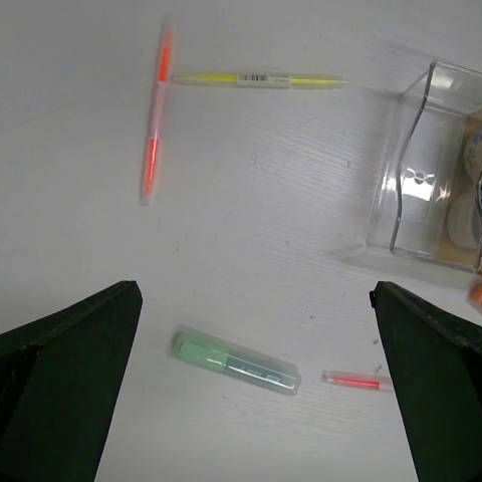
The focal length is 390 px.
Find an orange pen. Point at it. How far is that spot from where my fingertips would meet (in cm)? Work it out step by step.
Where the fingertips would meet: at (256, 289), depth ≈ 14.9 cm
Orange pen: at (154, 148), depth ≈ 33.0 cm
Forward = object depth - fingertip depth = 33.0 - 14.9 = 18.1 cm
Right of the fingertips ≈ -9.3 cm
Down from the fingertips ≈ -9.9 cm
Total distance = √(forward² + right² + down²) = √(18.1² + (-9.3)² + (-9.9)²) = 22.6 cm
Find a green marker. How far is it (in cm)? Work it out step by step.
Pixel: (207, 351)
Opposite edges: (174, 340), (298, 383)
Span in the image = √((298 - 174)² + (383 - 340)²) = 131 px
True span ≈ 12.2 cm
Distance = focal length × true span / span in the image = 390 × 12.2 / 131 = 36.3 cm
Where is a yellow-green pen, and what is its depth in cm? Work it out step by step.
Pixel: (247, 79)
Opposite edges: (172, 80), (344, 80)
Span in the image = 344 - 172 = 172 px
True span ≈ 15.5 cm
Distance = focal length × true span / span in the image = 390 × 15.5 / 172 = 35.1 cm
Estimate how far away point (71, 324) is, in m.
0.100
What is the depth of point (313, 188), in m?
0.362
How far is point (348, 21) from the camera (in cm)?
35.9
